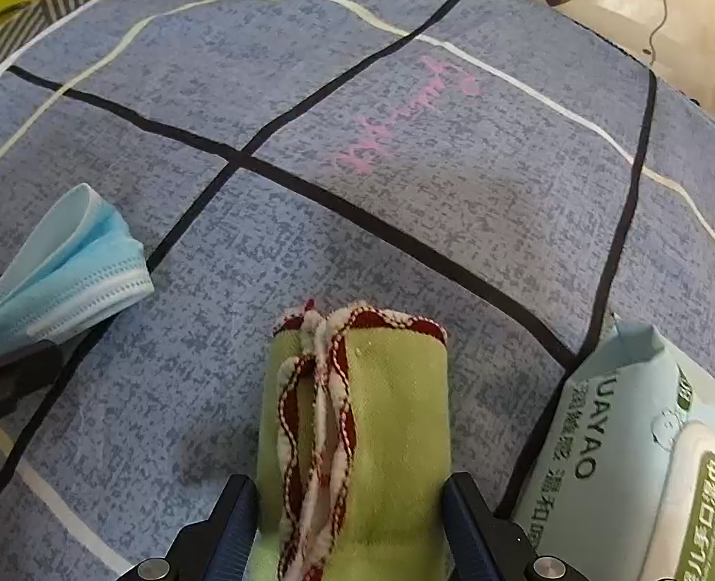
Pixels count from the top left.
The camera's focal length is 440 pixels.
the masks at x=66, y=276 distance from lens: 13.1cm
distance from the spot at pixel x=172, y=313 to the pale blue wet wipes pack at x=666, y=478: 16.8cm
depth reading for the pale blue wet wipes pack at x=666, y=478: 8.2cm
the spot at pixel x=650, y=269 camera distance: 18.3cm
the spot at pixel x=559, y=156 camera distance: 20.9cm
lens-to-spot at pixel x=405, y=492 distance: 10.4cm
closer to camera (the spot at pixel x=172, y=313 vs the spot at pixel x=377, y=567): the spot at pixel x=377, y=567
depth reading for the spot at pixel x=677, y=175: 22.2cm
